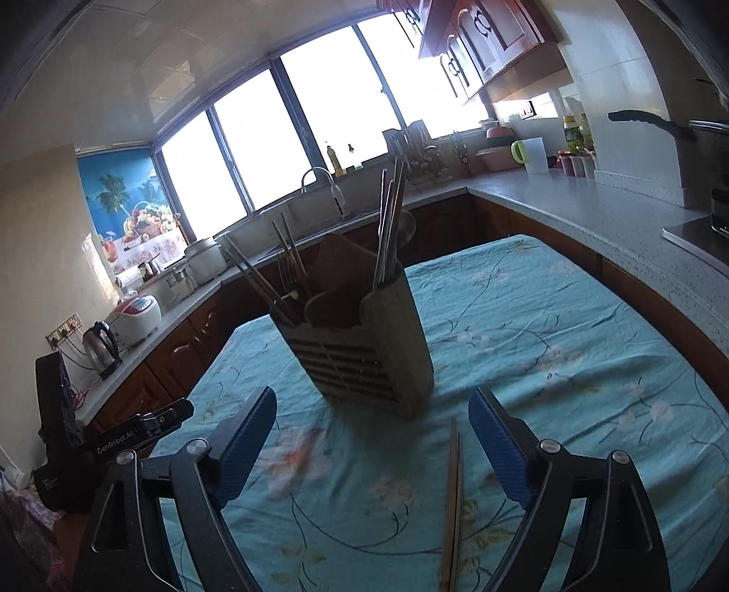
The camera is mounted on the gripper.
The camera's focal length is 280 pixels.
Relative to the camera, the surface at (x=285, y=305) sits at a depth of 310 mm.
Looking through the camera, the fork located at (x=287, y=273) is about 328 mm away.
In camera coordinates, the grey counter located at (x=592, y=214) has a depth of 396 mm.
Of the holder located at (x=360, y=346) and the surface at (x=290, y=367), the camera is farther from the surface at (x=290, y=367).
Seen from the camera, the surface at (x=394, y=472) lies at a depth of 223 mm.
